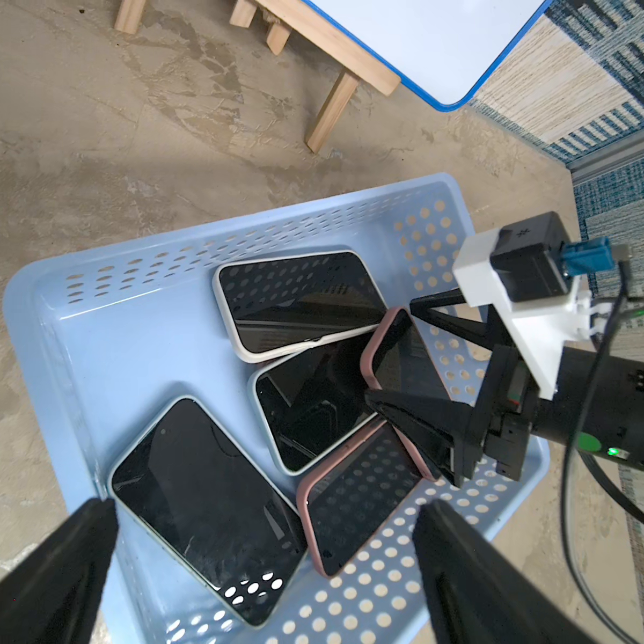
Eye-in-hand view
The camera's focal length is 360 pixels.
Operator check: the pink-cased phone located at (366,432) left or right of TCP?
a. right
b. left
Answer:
a. right
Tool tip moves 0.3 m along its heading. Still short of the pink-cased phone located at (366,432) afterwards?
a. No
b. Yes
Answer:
a. No
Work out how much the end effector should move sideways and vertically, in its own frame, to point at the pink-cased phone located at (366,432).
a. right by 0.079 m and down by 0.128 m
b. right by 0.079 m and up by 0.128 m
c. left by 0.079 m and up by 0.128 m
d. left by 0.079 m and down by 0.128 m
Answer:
a. right by 0.079 m and down by 0.128 m
